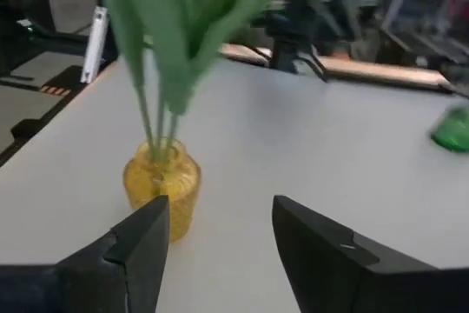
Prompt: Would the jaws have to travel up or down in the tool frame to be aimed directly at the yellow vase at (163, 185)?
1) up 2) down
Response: 2)

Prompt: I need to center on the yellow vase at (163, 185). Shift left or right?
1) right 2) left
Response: 2)

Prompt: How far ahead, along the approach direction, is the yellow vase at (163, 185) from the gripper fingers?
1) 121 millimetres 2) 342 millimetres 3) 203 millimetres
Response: 1)

